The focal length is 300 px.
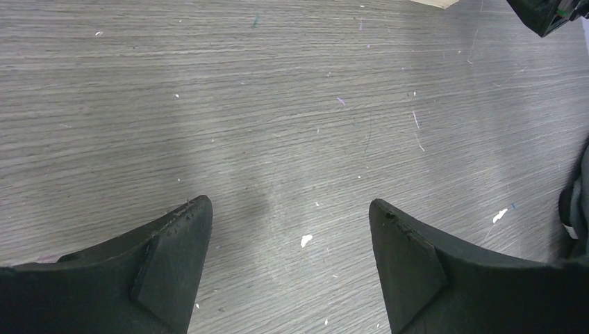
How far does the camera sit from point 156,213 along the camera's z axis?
0.584 feet

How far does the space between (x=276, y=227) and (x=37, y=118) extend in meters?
0.150

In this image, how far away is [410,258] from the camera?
0.095 metres

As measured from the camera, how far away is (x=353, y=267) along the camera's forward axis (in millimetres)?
233

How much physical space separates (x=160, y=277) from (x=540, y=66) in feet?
1.588

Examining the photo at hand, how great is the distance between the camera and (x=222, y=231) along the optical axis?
19.4 cm

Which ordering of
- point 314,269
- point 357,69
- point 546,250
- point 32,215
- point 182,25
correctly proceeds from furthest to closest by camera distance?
point 546,250, point 357,69, point 314,269, point 182,25, point 32,215

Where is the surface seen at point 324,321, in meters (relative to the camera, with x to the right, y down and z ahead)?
(0.022, 0.111, 0.219)

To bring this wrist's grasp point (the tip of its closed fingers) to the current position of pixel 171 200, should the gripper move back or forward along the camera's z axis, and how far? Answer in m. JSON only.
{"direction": "forward", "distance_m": 0.033}

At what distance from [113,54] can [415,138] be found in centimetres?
24.2

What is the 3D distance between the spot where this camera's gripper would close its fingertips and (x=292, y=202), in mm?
67

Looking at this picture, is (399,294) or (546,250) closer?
(399,294)

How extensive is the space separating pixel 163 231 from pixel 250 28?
0.168 metres

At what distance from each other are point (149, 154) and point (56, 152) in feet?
0.150

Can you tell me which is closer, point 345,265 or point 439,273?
point 439,273

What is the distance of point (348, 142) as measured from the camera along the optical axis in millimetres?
241

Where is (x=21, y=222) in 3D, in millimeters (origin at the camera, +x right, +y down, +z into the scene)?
(-139, 27, 151)

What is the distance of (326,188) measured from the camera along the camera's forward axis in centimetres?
22.9

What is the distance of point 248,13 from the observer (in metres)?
0.214

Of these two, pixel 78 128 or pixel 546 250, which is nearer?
pixel 78 128

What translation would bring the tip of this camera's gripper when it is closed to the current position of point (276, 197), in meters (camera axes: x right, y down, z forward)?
(-0.010, 0.002, 0.062)

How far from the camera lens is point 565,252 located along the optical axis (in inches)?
14.41

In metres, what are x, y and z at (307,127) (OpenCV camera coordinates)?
(0.010, -0.031, 0.227)

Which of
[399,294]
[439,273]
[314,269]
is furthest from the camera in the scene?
[314,269]

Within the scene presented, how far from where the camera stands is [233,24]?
0.208 metres

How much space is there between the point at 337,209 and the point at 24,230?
18.9cm

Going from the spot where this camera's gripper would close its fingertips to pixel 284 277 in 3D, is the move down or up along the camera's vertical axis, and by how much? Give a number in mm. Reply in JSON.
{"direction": "down", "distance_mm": 57}
